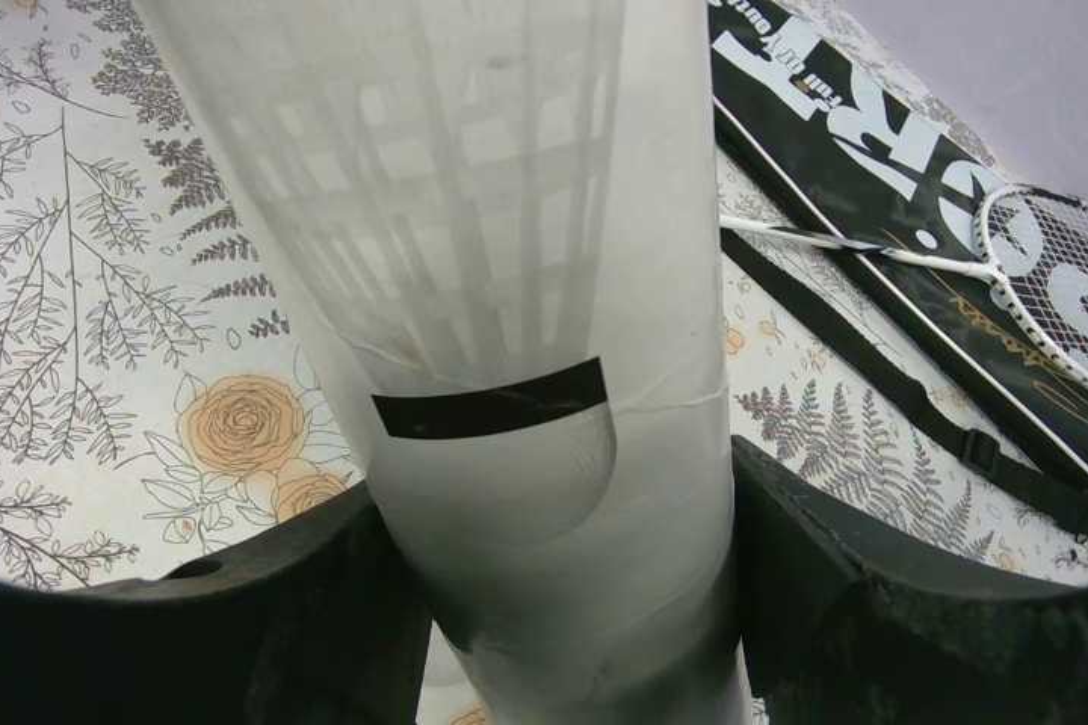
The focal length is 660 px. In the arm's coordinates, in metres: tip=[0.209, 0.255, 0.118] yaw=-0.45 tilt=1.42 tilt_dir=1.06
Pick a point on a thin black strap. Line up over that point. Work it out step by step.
Thin black strap: pixel (1082, 509)
Where the gripper would land: (487, 564)
Error right in the picture ≈ 0.321 m
Error up in the picture ≈ 0.053 m
Picture right, in the arm's axes = (cos(yaw), sin(yaw)) = (cos(-0.45), sin(-0.45)) = (0.900, -0.435)
Picture up, in the arm's axes = (-sin(yaw), cos(yaw)) = (0.435, 0.900)
Move = error right * picture right + error up * picture up = 0.321 * (0.900, -0.435) + 0.053 * (0.435, 0.900) = (0.312, -0.092) m
Goal = tip + move = (0.209, 0.255) + (0.312, -0.092) = (0.521, 0.163) m
Length of the move = sqrt(0.312^2 + (-0.092)^2) = 0.325 m
Lined up already (within 0.02 m)? 0.325 >= 0.02, so no
